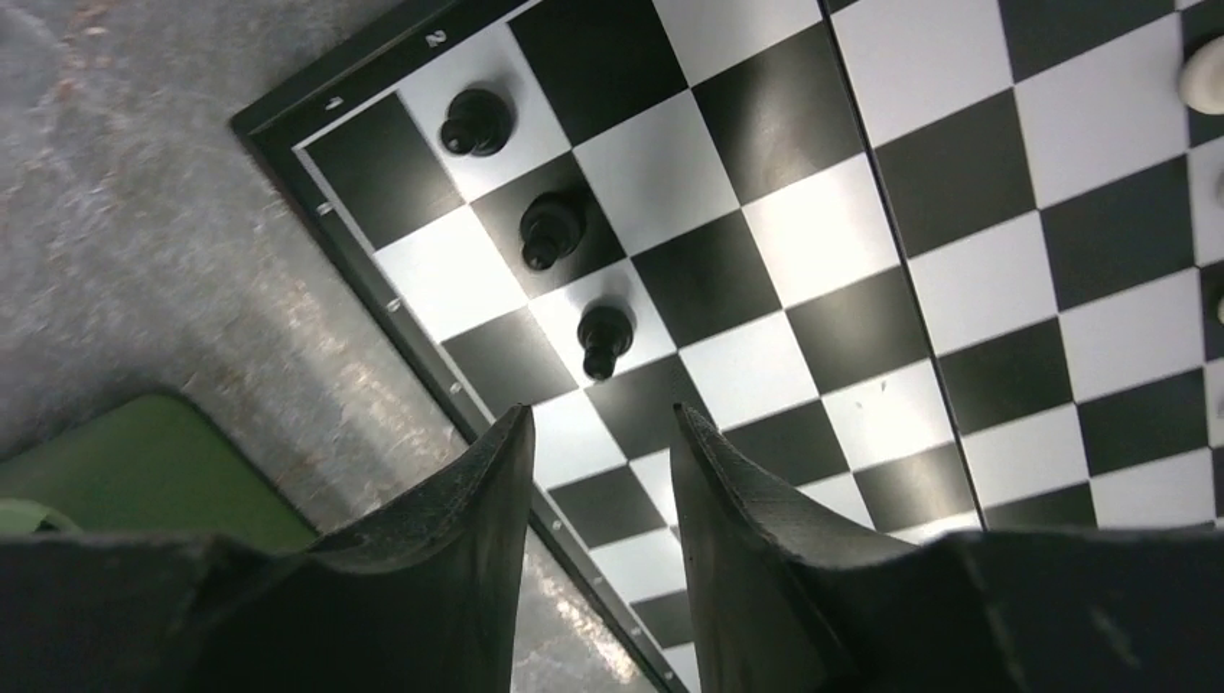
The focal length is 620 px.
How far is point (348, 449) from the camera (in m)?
0.232
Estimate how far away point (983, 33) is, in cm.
13.3
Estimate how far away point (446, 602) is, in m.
0.070
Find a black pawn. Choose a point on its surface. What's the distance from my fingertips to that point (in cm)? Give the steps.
Where the fingertips would meet: at (600, 421), depth ~ 14.9 cm
Black pawn: at (605, 328), depth ~ 17.1 cm
Forward = object depth - fingertip depth = 17.1 - 14.9 = 2.2 cm
Right of the fingertips ~ 0.1 cm
Down from the fingertips ~ -2.3 cm
Straight-line distance = sqrt(forward**2 + right**2 + down**2) = sqrt(2.2**2 + 0.1**2 + (-2.3)**2) = 3.2 cm
